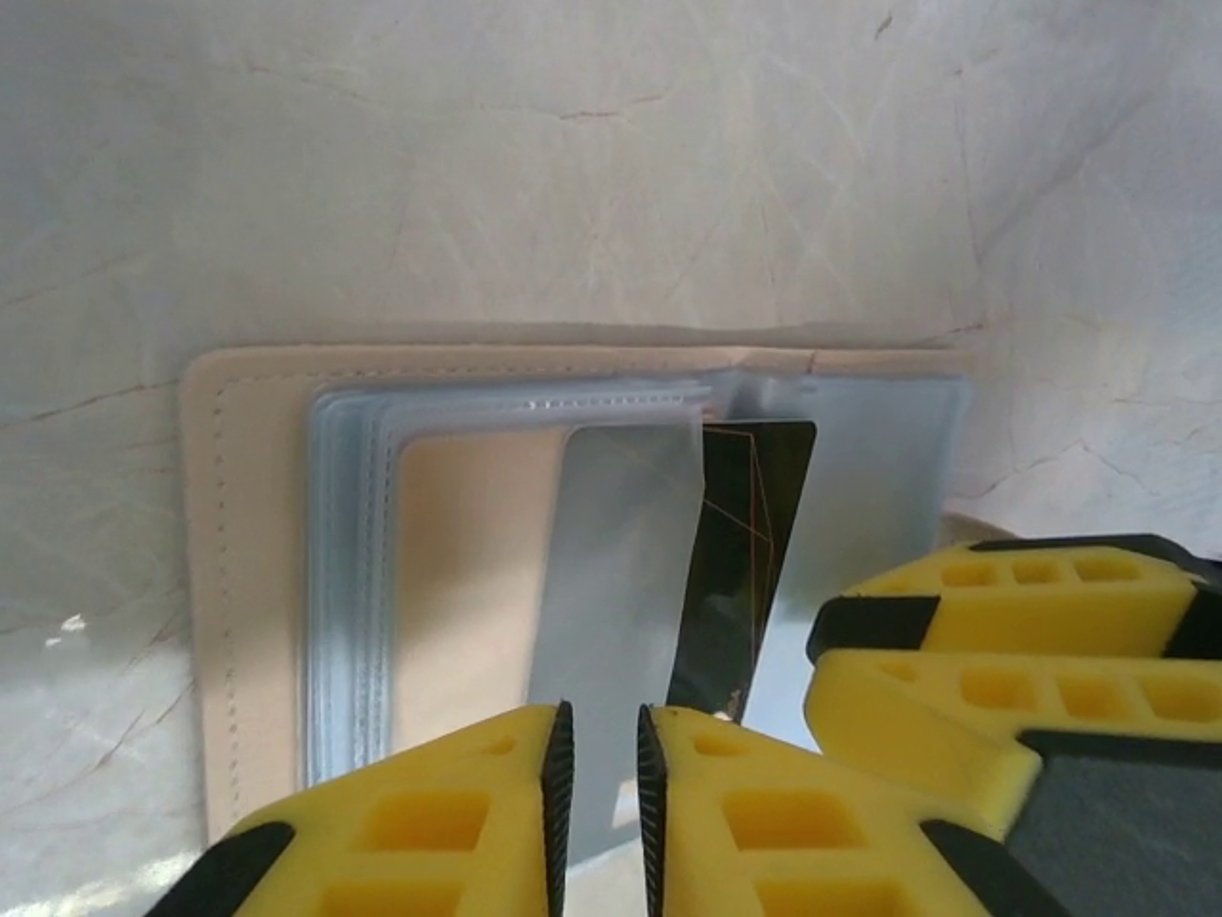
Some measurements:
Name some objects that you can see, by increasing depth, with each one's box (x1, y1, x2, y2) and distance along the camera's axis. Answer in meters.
beige card holder: [181, 346, 968, 841]; 0.112 m
black card: [666, 422, 815, 722]; 0.138 m

